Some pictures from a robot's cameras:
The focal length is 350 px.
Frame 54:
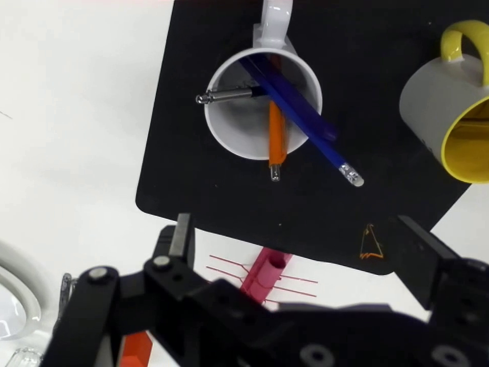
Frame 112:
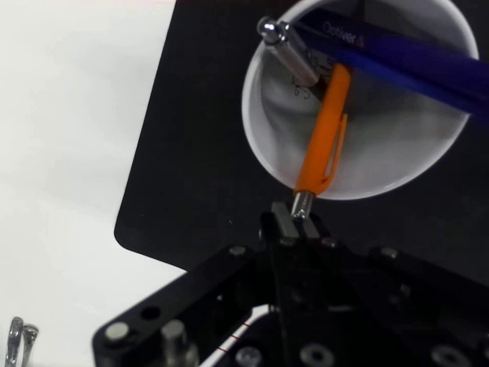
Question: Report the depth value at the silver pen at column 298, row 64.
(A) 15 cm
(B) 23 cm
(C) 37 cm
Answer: (A)

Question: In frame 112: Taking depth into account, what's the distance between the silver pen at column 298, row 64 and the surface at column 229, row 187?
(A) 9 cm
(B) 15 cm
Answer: (B)

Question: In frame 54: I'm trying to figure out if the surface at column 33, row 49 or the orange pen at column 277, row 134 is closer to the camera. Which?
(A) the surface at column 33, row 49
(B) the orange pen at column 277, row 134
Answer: (B)

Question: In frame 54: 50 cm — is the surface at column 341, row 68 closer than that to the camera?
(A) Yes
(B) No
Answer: (A)

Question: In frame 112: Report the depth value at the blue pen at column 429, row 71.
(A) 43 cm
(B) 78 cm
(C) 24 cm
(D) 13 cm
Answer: (D)

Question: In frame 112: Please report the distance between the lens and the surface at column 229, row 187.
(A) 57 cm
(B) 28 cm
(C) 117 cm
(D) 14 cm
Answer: (B)

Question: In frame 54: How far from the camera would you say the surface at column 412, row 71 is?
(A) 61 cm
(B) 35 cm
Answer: (B)

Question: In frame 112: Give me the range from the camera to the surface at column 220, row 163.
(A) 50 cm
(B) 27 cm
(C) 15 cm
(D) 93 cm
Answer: (B)

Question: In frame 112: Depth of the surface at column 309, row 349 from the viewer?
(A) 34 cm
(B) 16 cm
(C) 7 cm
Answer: (C)

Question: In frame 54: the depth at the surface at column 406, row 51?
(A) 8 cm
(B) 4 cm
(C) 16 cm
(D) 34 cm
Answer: (D)

